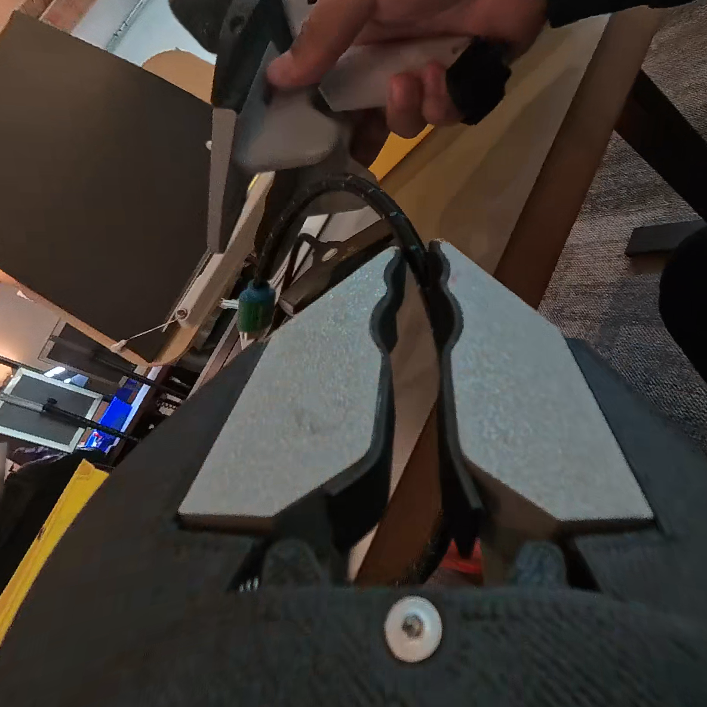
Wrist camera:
**Roughly how far is the pale wooden table at <472, 192> from point <236, 372> in the actual scene? Tell me briefly.**
Around 0.230 m, point to point.

**Estimate depth: the pale wooden table at <472, 192>. Tell me briefly.**
It's about 0.276 m away.

**Is the camera closer to point <577, 39> than to point <236, 372>? (Y/N)**
N

**depth from camera for point <529, 249>
Tell me briefly.**
0.220 m.

**distance camera point <191, 217>
Tell me briefly.**
Looks like 0.561 m.

**Compute the depth of point <642, 105> in camera coordinates. Tell me briefly.**
Roughly 0.669 m from the viewpoint.

